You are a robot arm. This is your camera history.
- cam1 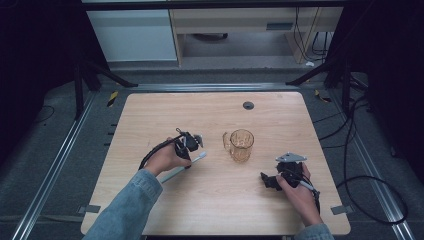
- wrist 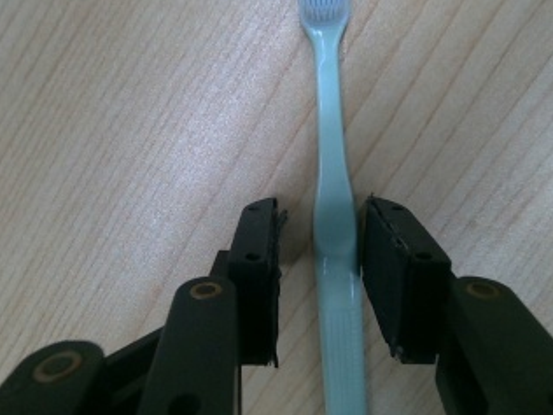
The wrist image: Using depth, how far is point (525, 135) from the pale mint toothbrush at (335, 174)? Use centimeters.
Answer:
5.2 centimeters
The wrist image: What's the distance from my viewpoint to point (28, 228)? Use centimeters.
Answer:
11.7 centimeters
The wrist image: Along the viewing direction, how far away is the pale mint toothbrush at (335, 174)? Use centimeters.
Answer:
10.3 centimeters
